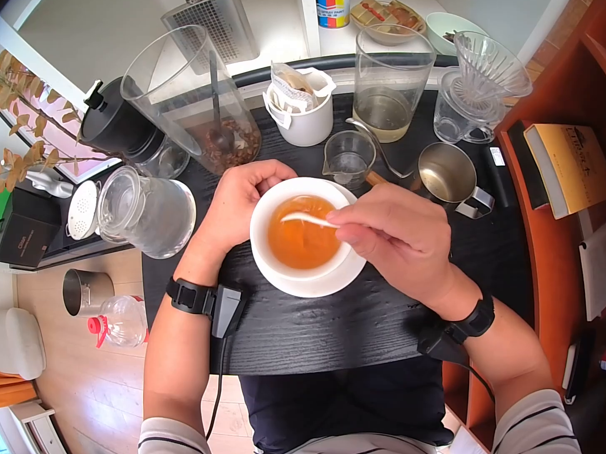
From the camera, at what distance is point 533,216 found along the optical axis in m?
0.35

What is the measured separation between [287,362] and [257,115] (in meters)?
0.36

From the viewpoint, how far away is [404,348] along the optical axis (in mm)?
278

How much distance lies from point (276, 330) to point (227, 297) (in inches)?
3.02

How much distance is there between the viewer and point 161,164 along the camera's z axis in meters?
0.38

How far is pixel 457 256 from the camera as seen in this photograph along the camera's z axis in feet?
0.96

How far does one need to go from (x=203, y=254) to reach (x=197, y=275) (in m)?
0.03

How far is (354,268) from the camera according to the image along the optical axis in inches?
11.25

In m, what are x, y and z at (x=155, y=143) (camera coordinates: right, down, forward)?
(-0.199, -0.114, 0.291)

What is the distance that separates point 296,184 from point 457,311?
21.0 centimetres

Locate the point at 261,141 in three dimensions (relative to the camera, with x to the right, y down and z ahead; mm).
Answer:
(-62, -126, 360)

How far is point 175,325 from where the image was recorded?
26.0 cm

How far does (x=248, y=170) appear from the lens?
0.28 meters

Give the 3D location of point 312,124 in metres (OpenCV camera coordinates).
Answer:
(0.010, -0.130, 0.307)

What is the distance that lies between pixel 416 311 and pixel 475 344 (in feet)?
0.29

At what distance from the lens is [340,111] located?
357mm

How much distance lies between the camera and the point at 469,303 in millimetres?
212
